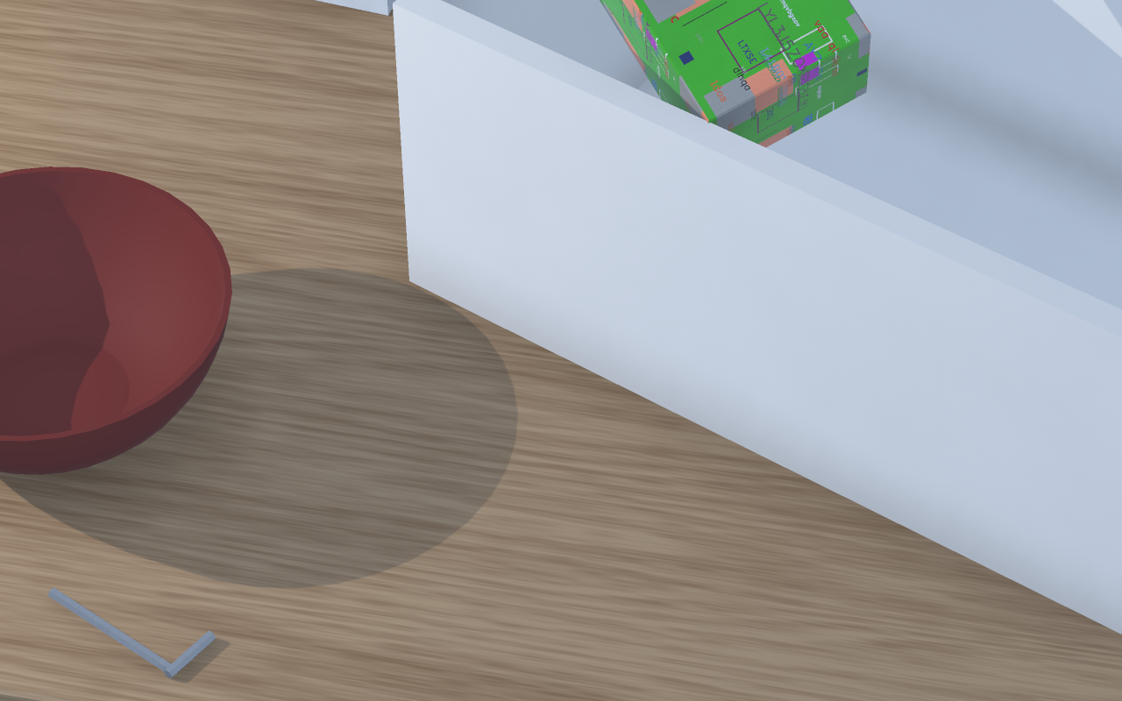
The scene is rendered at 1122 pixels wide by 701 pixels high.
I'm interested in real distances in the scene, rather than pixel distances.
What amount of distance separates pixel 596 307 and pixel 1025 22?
0.259m

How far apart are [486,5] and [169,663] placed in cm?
32.9

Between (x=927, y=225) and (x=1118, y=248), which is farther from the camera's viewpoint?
(x=1118, y=248)

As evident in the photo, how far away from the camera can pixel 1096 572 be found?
156.0 centimetres

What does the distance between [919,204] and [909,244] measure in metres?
0.259

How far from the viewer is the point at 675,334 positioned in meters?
1.634

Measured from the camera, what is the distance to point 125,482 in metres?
1.644

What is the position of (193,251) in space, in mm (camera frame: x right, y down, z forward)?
(-167, -45, 1676)

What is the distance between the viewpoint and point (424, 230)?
169.9 centimetres

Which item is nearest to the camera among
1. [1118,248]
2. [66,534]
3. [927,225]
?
[927,225]

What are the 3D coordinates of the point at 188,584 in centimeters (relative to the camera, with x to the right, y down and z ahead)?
(-16.2, 10.2, 160.2)

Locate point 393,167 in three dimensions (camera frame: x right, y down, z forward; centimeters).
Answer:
(-8.1, -8.8, 178.6)

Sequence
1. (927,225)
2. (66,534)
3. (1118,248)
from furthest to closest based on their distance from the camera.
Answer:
(1118,248) > (66,534) > (927,225)

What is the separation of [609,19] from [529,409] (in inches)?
8.22

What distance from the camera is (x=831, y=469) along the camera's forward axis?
1626mm

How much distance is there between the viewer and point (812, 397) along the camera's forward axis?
1.603m

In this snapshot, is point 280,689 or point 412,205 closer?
point 280,689

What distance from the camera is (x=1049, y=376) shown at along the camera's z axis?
1501 mm

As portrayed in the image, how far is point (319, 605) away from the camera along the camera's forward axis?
1593mm

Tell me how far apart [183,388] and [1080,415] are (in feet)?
1.274

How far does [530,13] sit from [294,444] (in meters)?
0.226

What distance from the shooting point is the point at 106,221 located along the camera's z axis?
170.1 centimetres
